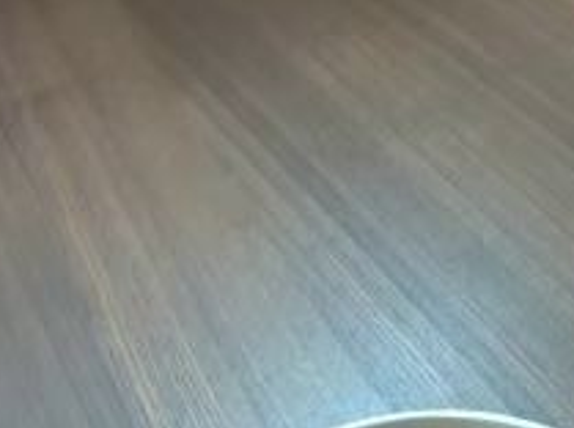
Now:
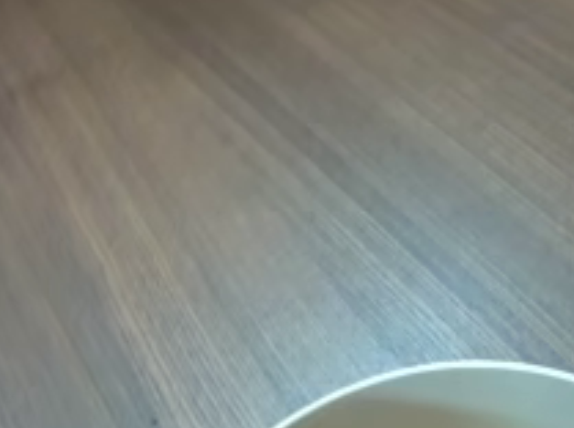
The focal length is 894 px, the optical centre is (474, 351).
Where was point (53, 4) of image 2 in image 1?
[65, 20]
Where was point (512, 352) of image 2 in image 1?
[496, 400]
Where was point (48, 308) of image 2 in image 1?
[38, 323]
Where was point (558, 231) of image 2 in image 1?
[549, 283]
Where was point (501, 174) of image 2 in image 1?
[496, 222]
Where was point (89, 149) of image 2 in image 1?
[90, 167]
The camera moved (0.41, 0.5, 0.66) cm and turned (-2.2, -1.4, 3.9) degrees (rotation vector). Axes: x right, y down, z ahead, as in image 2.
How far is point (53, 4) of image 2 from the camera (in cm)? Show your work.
Same point in image 1: (65, 20)
Lens distortion: small
With the camera's turn undone = (65, 20) rotated by (2.2, 1.4, -3.9) degrees = (63, 13)
Parallax in x = 63 - 53 = 10 px
Pixels from centre = 63 - 474 = -411 px
Depth = (focal length · move right - pixels from centre · move ahead) / parallax = (894 · 0.41 - (-411) · 0.66) / 10 = (366.54 - (-271.26)) / 10 = 637.8 / 10 = 63.8 cm
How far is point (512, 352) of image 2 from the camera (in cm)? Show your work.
Same point in image 1: (496, 400)
Lens distortion: small
With the camera's turn undone = (496, 400) rotated by (2.2, 1.4, -3.9) degrees = (520, 363)
Parallax in y = 363 - 352 = 11 px
Pixels from centre = 363 - 351 = 12 px
Depth = (focal length · move down - pixels from centre · move ahead) / parallax = (894 · 0.5 - 12 · 0.66) / 11 = (447 - 7.92) / 11 = 439.08 / 11 = 39.9 cm
